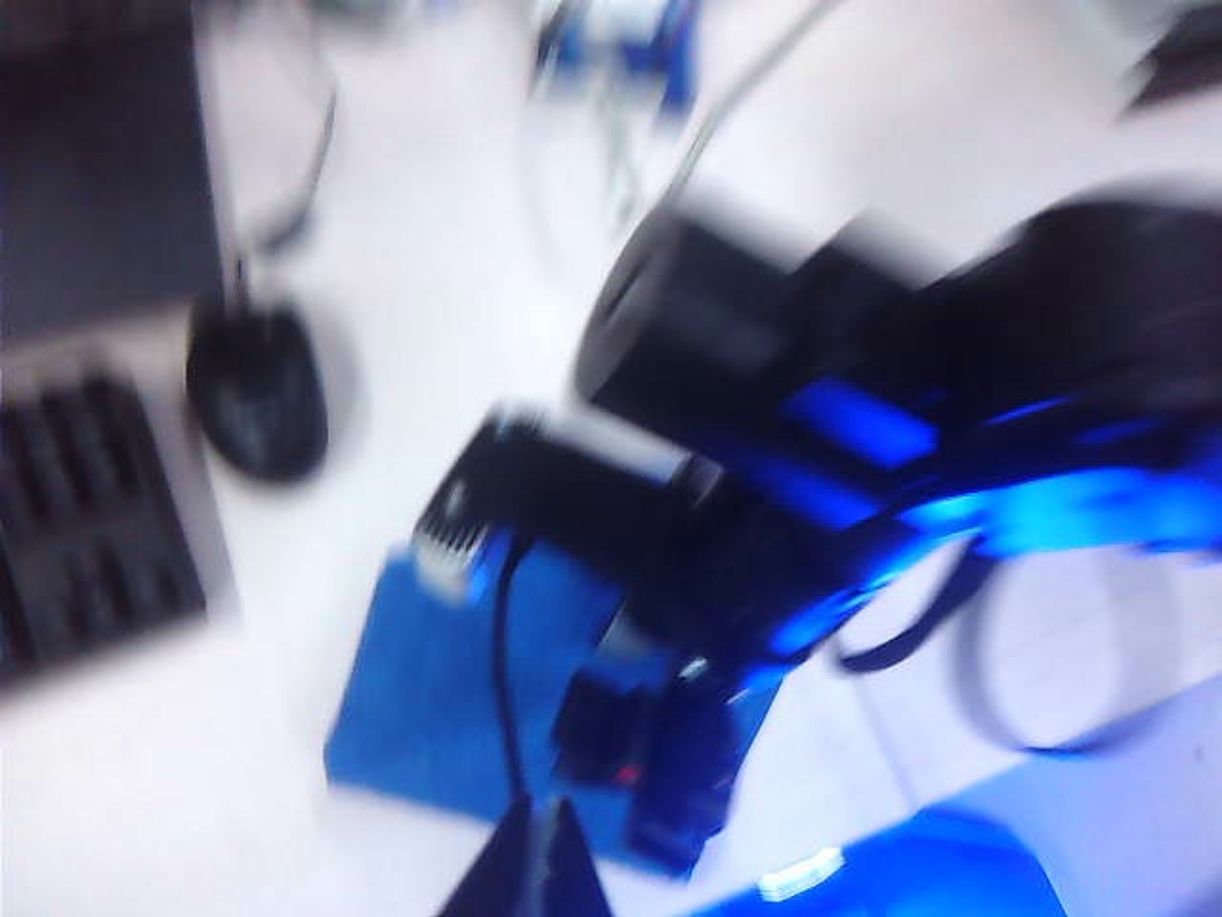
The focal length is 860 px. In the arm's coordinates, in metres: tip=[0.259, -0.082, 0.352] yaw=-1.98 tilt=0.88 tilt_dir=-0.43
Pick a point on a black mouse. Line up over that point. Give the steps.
Black mouse: at (252, 373)
Going straight down, the gripper lands at: (578, 803)
Error right in the picture ≈ -0.166 m
Error up in the picture ≈ 0.193 m
Picture right, in the arm's axes = (cos(yaw), sin(yaw)) = (cos(-1.98), sin(-1.98)) = (-0.398, -0.917)
Picture up, in the arm's axes = (-sin(yaw), cos(yaw)) = (0.917, -0.398)
Move = error right × picture right + error up × picture up = -0.166 × (-0.398, -0.917) + 0.193 × (0.917, -0.398) = (0.243, 0.075) m
Goal = tip + move = (0.259, -0.082) + (0.243, 0.075) = (0.502, -0.007) m
Distance to move = √(0.243² + 0.075²) = 0.254 m
Lined up before the move (within 0.02 m)? 0.254 ≥ 0.02, so no
